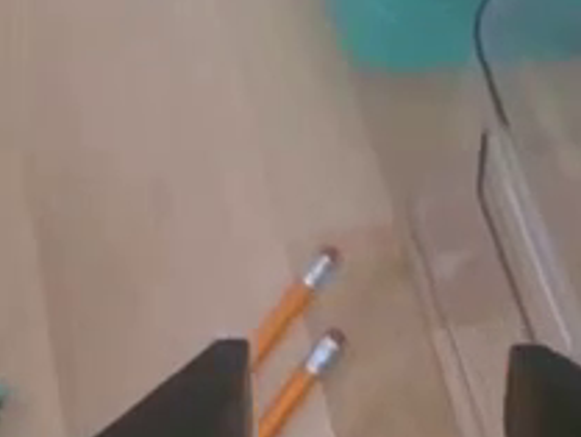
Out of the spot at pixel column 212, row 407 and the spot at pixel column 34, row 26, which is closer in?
the spot at pixel column 212, row 407

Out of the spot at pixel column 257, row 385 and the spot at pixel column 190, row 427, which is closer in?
the spot at pixel column 190, row 427

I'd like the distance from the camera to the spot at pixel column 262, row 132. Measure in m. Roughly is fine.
0.37 m

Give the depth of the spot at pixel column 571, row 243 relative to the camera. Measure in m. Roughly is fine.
0.37 m

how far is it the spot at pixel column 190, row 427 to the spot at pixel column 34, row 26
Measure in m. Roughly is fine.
0.33 m

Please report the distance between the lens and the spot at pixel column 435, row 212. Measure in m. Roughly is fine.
0.37 m

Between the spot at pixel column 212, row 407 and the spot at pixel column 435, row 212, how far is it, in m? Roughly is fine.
0.29 m

